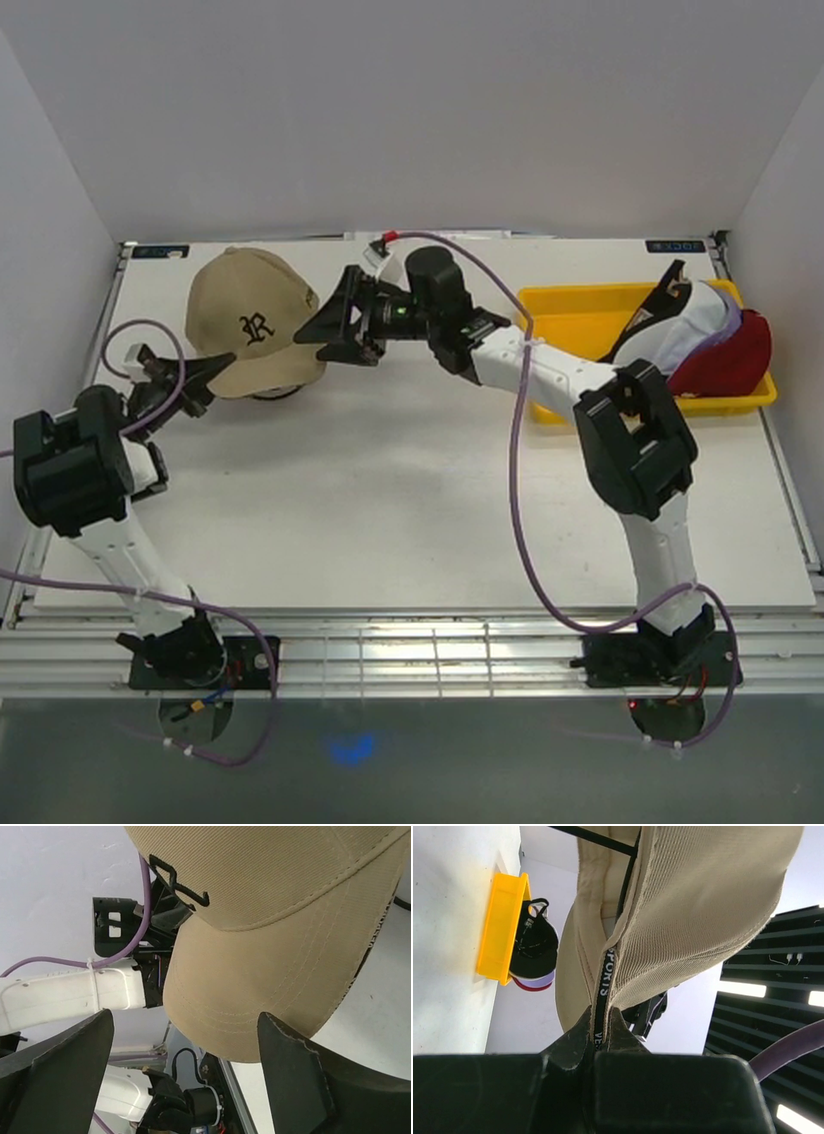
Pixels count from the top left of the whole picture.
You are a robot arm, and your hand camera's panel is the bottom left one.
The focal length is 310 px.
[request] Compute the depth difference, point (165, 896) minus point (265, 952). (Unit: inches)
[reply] Taking point (265, 952) as the reference, point (165, 896) is farther away by 5 inches.
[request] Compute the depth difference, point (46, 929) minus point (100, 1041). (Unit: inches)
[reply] Taking point (100, 1041) as the reference, point (46, 929) is farther away by 18 inches.
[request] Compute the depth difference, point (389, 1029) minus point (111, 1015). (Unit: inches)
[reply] Taking point (111, 1015) as the reference, point (389, 1029) is farther away by 5 inches.
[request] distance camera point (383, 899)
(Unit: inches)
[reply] The range from the camera to point (383, 899) is 5 inches.
